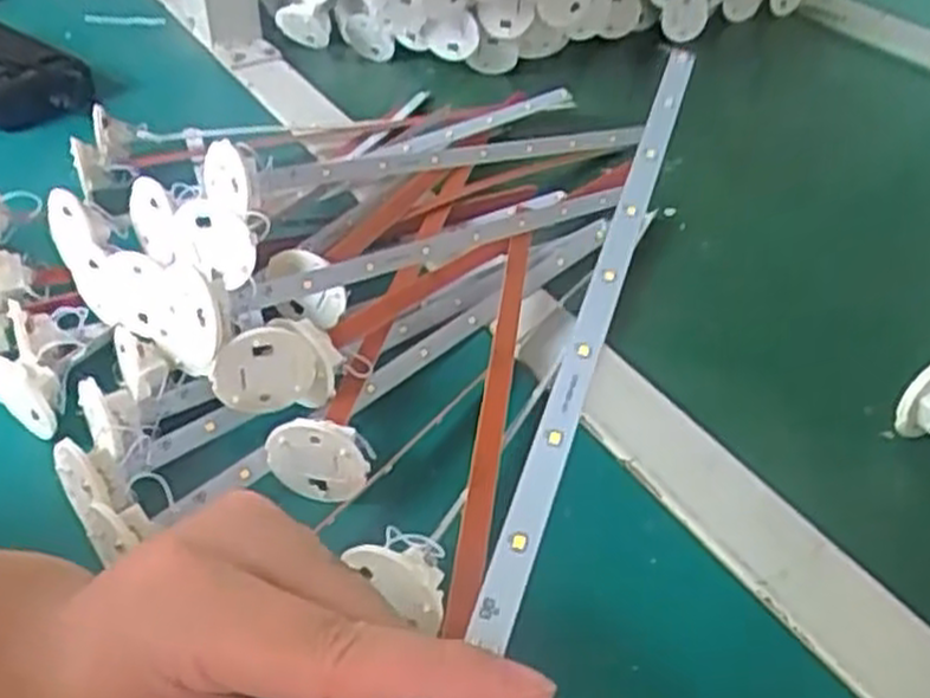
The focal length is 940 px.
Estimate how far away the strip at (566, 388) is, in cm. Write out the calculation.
Opposite edges: (684, 49), (482, 647)
Actual size ~ 20.2 cm
Apparent size = sqrt((684 - 482)**2 + (647 - 49)**2) = 631 px
Distance from the camera = focal length * actual size / apparent size = 940 * 20.2 / 631 = 30.1 cm
